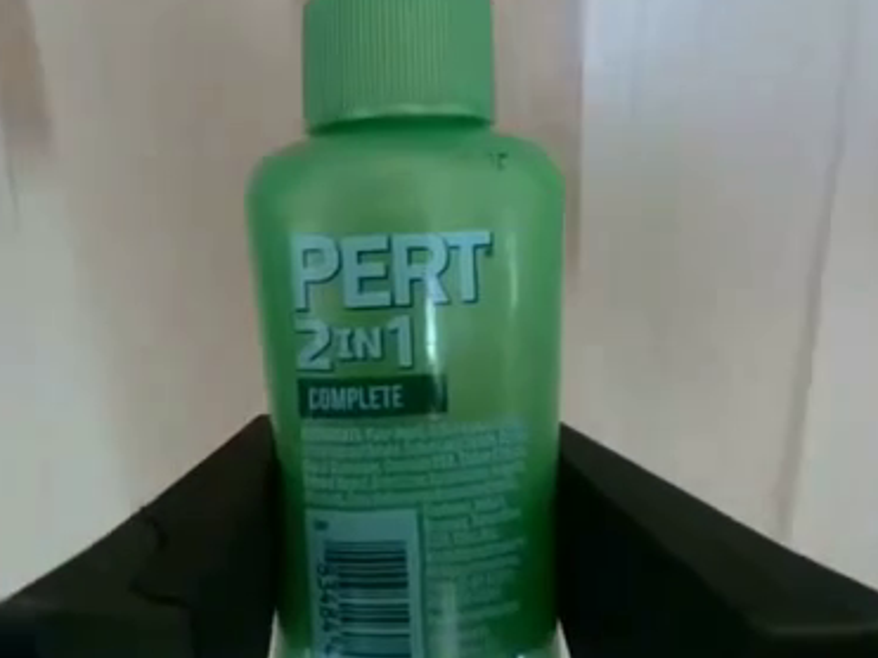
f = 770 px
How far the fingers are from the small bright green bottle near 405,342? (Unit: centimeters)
About 3.4 centimeters from the small bright green bottle near 405,342.
